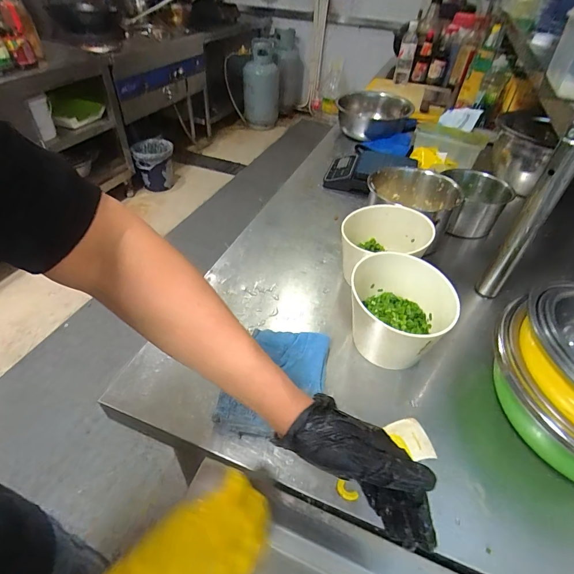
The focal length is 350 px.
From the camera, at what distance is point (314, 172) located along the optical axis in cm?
94.7

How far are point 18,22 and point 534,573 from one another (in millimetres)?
2056

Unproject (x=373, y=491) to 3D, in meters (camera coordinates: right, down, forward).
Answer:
(0.081, 0.193, 0.331)

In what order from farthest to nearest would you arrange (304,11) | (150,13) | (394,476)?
(304,11) > (150,13) > (394,476)

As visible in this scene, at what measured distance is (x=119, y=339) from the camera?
147.6 centimetres

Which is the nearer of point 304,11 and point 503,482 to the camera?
point 503,482

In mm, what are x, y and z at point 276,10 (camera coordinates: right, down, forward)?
(-65, -1782, 2259)

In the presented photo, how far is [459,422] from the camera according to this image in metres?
0.451

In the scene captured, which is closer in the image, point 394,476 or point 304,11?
point 394,476

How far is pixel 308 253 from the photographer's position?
68.3 centimetres

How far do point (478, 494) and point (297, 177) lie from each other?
77.3cm

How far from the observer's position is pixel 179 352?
0.981 feet

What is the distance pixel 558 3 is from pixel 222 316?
57.14 inches

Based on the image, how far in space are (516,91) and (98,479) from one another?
180.0cm

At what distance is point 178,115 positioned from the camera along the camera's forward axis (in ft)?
7.778

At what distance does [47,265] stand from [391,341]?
36.2 cm

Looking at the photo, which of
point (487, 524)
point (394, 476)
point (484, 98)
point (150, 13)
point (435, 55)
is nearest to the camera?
point (394, 476)

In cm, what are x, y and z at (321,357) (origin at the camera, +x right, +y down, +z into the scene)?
(4.9, 10.0, 50.4)

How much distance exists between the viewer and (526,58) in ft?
3.133

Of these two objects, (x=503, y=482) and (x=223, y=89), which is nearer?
(x=503, y=482)

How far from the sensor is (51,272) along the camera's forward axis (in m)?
0.260

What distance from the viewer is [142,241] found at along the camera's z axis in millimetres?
265

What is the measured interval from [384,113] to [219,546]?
1257 millimetres
